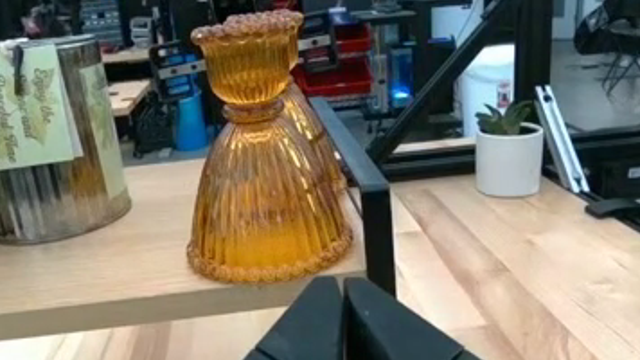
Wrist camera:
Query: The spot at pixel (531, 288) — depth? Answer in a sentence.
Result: Relative to the camera, the spot at pixel (531, 288) sits at a depth of 48.8 cm.
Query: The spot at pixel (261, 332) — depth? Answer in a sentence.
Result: Relative to the camera, the spot at pixel (261, 332) sits at a depth of 46.5 cm.
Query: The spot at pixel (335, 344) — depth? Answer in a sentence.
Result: Relative to the camera, the spot at pixel (335, 344) sits at a depth of 7.6 cm.
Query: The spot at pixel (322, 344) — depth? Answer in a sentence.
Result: Relative to the camera, the spot at pixel (322, 344) sits at a depth of 7.6 cm.
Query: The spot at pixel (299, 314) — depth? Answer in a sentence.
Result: Relative to the camera, the spot at pixel (299, 314) sits at a depth of 8.6 cm.
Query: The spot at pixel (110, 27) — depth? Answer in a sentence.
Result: Relative to the camera, the spot at pixel (110, 27) sits at a depth of 335.2 cm.
